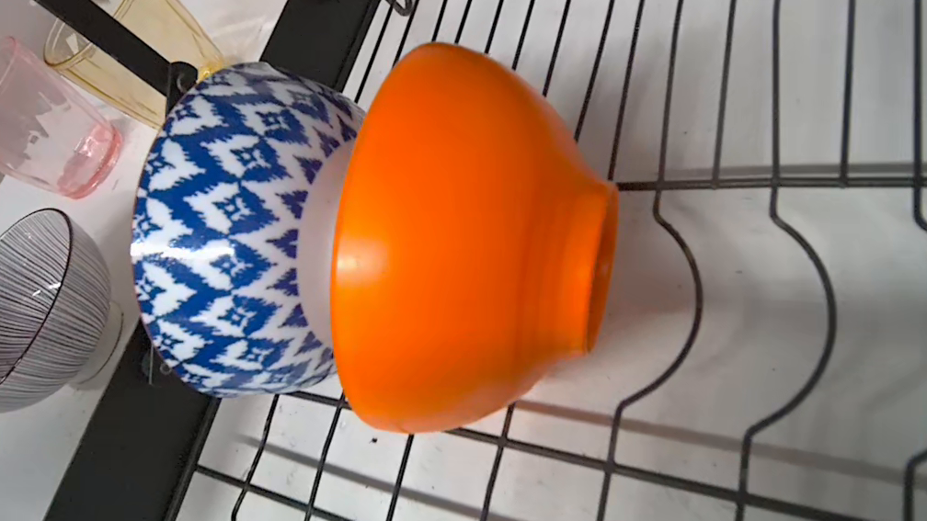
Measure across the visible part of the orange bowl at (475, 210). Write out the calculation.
Actual size ≈ 9.4 cm
Opposite edges: (450, 427), (497, 63)
Size in the image = √((497 - 450)² + (427 - 63)²) = 367 px
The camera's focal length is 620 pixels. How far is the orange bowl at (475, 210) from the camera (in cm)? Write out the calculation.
Distance = focal length × actual size / size in the image = 620 × 9.4 / 367 = 15.9 cm
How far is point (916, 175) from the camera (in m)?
0.175
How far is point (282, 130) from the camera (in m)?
0.191
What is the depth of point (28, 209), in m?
0.521
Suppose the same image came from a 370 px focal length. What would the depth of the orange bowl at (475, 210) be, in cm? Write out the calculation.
Distance = focal length × actual size / size in the image = 370 × 9.4 / 367 = 9.5 cm
